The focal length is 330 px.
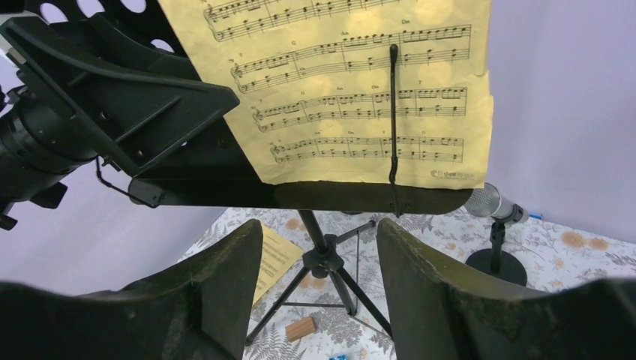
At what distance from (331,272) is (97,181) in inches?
23.40

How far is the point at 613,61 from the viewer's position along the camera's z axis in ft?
1.491

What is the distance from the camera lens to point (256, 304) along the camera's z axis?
0.750m

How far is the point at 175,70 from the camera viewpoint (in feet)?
0.809

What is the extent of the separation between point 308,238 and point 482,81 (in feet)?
2.231

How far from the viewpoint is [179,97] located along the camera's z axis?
204 mm

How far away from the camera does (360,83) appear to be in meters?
0.239

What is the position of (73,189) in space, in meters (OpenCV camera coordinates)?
(-0.550, 0.013, 0.711)

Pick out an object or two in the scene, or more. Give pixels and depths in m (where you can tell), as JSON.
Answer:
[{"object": "silver microphone", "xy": [488, 201], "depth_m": 0.426}, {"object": "wire retainer", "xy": [394, 112]}]

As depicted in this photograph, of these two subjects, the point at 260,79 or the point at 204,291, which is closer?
the point at 204,291

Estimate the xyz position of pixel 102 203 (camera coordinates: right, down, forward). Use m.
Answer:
(-0.523, 0.048, 0.768)

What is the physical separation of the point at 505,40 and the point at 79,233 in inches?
37.33

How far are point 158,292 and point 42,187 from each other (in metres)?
0.261

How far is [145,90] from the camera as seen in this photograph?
0.654 feet

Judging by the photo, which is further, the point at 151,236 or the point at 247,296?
the point at 151,236

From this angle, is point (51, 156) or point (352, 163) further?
point (352, 163)

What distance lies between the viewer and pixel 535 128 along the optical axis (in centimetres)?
58.0

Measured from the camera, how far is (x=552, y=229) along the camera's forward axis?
68.4 centimetres
